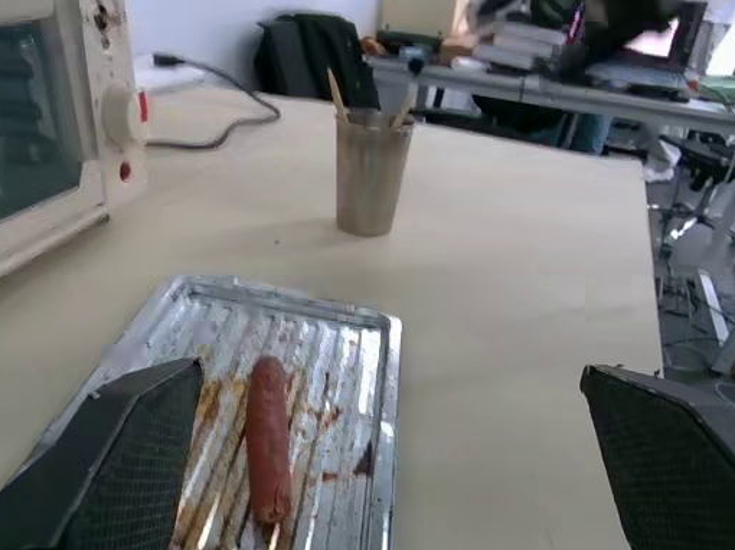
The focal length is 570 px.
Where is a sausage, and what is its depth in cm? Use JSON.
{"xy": [265, 409], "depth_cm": 25.5}
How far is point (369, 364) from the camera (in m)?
0.312
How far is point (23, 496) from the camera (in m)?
0.061
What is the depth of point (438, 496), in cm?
24.0
